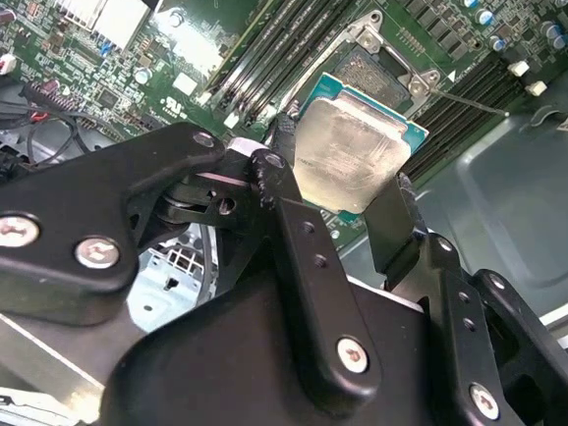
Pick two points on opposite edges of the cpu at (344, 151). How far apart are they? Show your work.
Physical size ≈ 4.2 cm
Edge pixels: (296, 123), (391, 179)
Apparent size = sqrt((391 - 296)^2 + (179 - 123)^2) = 110 px
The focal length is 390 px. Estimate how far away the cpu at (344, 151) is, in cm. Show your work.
Depth = focal length * physical size / apparent size = 390 * 4.2 / 110 = 14.9 cm
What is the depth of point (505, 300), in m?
0.105
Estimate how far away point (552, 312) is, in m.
0.170
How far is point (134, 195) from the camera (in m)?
0.077
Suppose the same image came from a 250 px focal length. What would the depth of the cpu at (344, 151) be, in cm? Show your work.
Depth = focal length * physical size / apparent size = 250 * 4.2 / 110 = 9.5 cm
